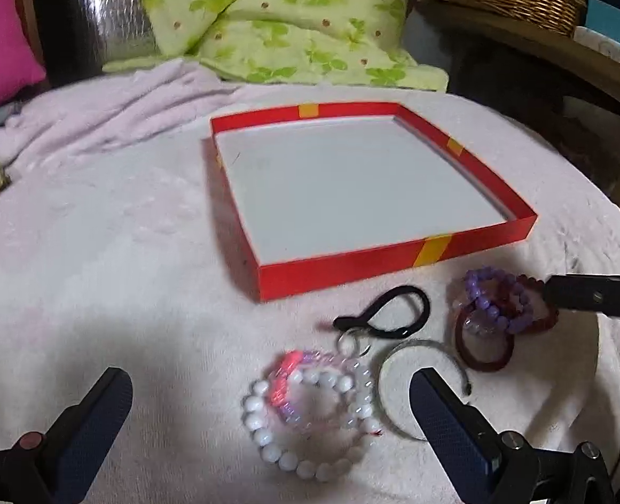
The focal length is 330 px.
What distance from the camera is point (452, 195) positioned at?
0.305m

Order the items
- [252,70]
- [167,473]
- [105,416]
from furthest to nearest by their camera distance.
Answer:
[252,70] > [167,473] > [105,416]

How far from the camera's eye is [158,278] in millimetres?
214

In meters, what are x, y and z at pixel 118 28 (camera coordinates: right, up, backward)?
(-0.529, 0.684, -0.677)

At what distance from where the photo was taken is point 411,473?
0.134 m

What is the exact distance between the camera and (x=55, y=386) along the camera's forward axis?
14.4cm

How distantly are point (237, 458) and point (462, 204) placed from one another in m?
0.285

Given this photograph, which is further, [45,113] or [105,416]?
[45,113]

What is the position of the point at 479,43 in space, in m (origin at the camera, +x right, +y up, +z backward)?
(0.629, 0.748, -0.884)

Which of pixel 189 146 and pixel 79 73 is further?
pixel 79 73

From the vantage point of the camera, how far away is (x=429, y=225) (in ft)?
0.876

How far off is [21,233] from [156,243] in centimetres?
18.3

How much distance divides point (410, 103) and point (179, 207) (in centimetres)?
48.7

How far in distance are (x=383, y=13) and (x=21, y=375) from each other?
1.065m

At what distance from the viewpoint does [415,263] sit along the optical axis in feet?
0.755

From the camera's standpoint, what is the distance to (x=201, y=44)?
0.714 meters

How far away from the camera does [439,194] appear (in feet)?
0.995

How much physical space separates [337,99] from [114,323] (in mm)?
503

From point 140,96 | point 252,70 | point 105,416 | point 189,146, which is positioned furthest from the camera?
point 252,70

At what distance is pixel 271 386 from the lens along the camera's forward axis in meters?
0.162

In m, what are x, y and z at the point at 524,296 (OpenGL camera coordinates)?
(0.159, -0.028, -0.202)

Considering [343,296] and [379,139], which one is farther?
[379,139]

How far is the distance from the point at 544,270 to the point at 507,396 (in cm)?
14.2
